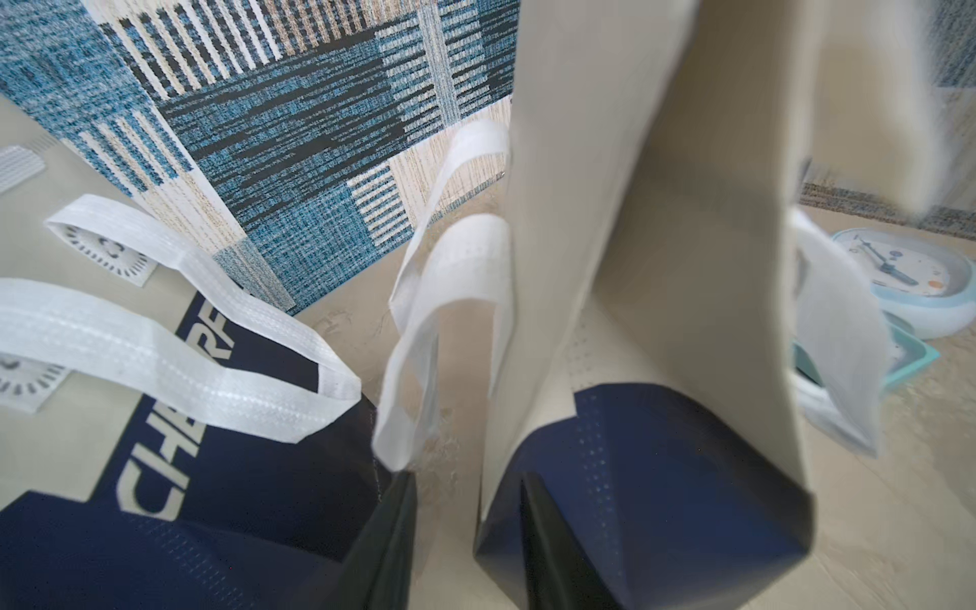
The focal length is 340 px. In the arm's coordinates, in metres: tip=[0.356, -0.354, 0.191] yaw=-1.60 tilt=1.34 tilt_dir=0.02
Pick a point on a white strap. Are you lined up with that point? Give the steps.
White strap: pixel (133, 361)
Spot straight below the gripper: below the picture
Error right in the picture ≈ -0.093 m
Error up in the picture ≈ 0.025 m
Picture right, in the arm's axes = (cos(yaw), sin(yaw)) = (cos(-1.60), sin(-1.60)) = (-0.029, -1.000)
Picture up, in the arm's axes = (-sin(yaw), cos(yaw)) = (1.000, -0.029)
Move = error right · picture right + error up · picture up = -0.093 · (-0.029, -1.000) + 0.025 · (1.000, -0.029) = (0.028, 0.092) m
New position = tip + move = (0.356, -0.354) + (0.028, 0.092) = (0.384, -0.262) m
Length of the move = √(0.028² + 0.092²) = 0.096 m
Lined up (within 0.02 m)? 0.096 ≥ 0.02, so no
